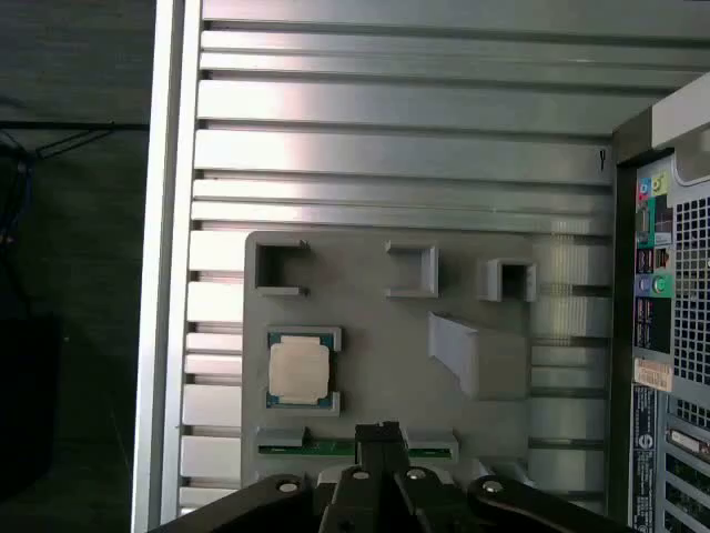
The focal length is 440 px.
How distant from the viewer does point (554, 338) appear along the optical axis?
1.118ft

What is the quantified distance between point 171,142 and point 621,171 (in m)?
0.346

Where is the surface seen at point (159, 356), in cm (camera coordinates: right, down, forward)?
(-15.1, 6.7, 34.2)

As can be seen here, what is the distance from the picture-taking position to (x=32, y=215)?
1.194 meters

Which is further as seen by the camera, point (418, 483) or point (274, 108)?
point (274, 108)

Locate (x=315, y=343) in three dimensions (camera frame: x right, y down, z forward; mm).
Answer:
(-27, 52, 320)

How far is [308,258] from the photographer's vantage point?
336 millimetres

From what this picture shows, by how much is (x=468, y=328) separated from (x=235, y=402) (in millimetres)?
202

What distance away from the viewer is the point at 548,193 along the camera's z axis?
0.344 meters

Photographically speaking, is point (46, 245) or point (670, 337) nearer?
point (670, 337)

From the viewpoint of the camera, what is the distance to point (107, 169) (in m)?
1.199

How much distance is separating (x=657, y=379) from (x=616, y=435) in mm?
57

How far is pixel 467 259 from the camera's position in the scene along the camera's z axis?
33.6 cm

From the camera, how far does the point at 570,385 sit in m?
0.340

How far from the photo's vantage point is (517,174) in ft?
1.129

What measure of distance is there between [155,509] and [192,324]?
14.5 cm

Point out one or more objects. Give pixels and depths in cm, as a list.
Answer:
- green strip (287, 449): 30.9 cm
- grey tray (365, 343): 33.4 cm
